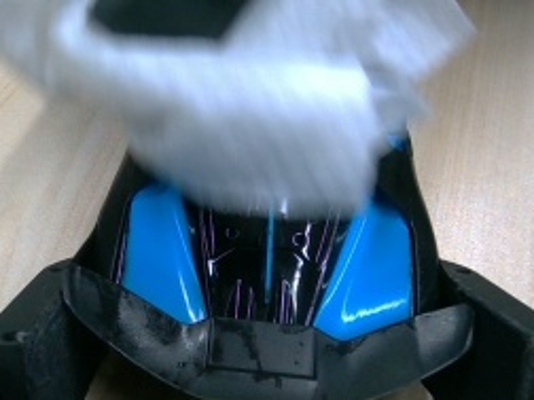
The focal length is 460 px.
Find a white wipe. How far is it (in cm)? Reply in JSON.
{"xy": [259, 111], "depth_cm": 6.8}
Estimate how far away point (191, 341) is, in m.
0.07
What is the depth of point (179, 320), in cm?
6.8
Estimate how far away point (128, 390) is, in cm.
10.2
